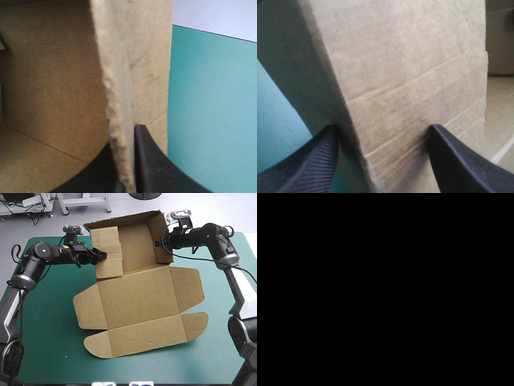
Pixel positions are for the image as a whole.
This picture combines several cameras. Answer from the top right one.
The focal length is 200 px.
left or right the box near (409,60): Right.
